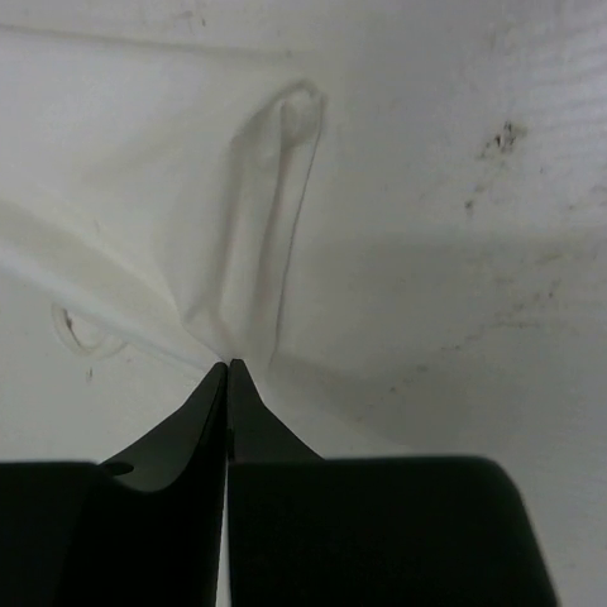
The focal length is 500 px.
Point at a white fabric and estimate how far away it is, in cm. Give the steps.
Location: (124, 173)
Edge pixels: (51, 295), (83, 38)
Size in the image = sqrt((83 - 51)^2 + (295 - 38)^2) = 259 px
Real size ≈ 11.5 cm
Depth = focal length * real size / size in the image = 500 * 11.5 / 259 = 22.2 cm
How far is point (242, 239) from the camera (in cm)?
17.6
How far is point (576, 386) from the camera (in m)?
0.127
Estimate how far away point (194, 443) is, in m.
0.087
